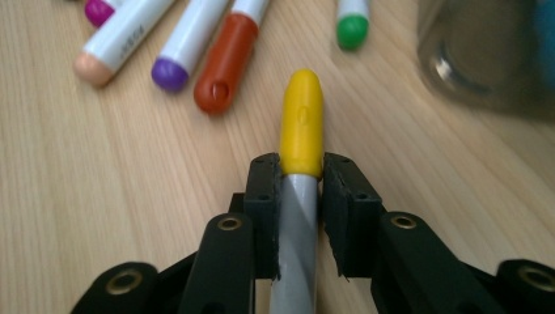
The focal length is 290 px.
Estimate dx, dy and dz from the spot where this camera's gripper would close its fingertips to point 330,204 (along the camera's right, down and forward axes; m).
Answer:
(0.007, 0.007, -0.029)

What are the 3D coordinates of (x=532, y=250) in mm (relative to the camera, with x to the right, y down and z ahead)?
(95, 35, 105)

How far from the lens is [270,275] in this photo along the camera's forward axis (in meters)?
0.074

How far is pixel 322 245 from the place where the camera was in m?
0.089

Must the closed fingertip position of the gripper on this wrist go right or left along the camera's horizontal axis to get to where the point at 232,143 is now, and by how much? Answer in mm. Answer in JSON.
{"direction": "left", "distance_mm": 28}

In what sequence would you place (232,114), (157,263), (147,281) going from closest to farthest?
(147,281) < (157,263) < (232,114)

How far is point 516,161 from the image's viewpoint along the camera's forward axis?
11.8 cm

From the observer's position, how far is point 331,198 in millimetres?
82

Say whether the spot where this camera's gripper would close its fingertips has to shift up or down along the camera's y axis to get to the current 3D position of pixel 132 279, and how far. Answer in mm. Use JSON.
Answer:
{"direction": "down", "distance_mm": 17}

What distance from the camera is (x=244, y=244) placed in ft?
0.197

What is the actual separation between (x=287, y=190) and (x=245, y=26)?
0.078 metres

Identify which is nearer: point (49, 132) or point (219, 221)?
point (219, 221)

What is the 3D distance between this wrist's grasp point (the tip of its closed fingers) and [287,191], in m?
0.026

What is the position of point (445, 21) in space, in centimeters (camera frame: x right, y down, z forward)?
(7.3, -5.9, 12.2)

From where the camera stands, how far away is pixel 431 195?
113 millimetres

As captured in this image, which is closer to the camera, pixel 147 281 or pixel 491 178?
pixel 147 281

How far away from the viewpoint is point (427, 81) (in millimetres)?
131

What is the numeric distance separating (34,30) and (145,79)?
68mm

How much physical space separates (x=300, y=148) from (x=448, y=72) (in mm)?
84

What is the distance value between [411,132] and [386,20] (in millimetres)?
63

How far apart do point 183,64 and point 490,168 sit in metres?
0.134

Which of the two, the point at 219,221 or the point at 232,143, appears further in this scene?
the point at 232,143

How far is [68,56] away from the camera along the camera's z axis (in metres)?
0.137

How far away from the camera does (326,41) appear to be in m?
0.140

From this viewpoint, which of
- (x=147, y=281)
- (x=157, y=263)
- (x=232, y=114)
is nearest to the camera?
(x=147, y=281)

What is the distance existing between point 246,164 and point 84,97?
0.082m

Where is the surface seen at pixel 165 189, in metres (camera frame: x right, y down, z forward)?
(-0.045, 0.013, 0.114)
